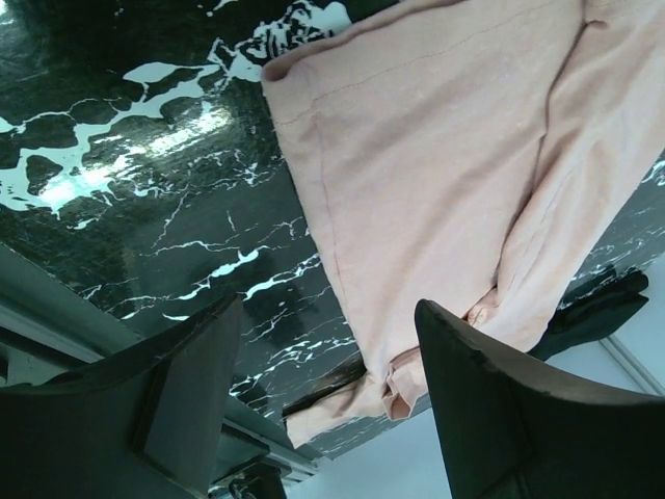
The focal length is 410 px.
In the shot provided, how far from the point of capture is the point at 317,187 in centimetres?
19.6

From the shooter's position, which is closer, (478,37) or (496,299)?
(478,37)

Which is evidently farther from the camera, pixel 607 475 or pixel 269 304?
pixel 269 304

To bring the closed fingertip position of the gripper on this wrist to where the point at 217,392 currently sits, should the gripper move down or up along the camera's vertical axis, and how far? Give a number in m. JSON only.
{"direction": "down", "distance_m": 0.021}

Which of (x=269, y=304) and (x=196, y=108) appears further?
(x=269, y=304)

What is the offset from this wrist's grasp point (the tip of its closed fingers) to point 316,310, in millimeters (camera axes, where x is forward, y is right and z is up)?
(161, -12, -24)

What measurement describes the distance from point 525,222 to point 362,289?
14.1 centimetres

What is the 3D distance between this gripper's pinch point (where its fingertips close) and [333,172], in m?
0.074

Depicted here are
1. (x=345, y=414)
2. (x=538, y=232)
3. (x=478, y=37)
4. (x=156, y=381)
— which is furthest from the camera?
(x=345, y=414)

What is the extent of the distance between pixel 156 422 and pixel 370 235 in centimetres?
19.2

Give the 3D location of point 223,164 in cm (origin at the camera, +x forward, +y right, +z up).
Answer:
(17.3, -4.7, 3.8)

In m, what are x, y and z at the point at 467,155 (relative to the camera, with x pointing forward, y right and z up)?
(0.234, 0.077, 0.057)

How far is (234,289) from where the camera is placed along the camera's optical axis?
0.244m

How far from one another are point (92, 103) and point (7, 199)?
0.164 feet

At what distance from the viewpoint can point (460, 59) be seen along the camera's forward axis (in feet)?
0.585

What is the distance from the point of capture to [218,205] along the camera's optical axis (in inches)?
7.46

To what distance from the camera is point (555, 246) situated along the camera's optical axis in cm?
38.4

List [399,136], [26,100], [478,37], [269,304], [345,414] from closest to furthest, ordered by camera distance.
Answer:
[26,100], [478,37], [399,136], [269,304], [345,414]

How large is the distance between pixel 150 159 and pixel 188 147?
1.5 centimetres

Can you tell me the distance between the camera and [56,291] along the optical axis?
18.8cm

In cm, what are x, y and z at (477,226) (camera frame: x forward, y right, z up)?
(30.9, 10.9, 2.1)

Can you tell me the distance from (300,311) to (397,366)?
0.222 meters

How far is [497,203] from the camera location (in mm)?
294

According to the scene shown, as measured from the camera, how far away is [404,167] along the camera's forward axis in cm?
21.9

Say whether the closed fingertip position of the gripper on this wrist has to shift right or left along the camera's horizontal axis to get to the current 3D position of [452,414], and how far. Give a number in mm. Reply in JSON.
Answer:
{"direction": "right", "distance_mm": 33}

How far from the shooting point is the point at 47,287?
0.184 meters

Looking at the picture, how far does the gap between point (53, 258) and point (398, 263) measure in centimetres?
21.0
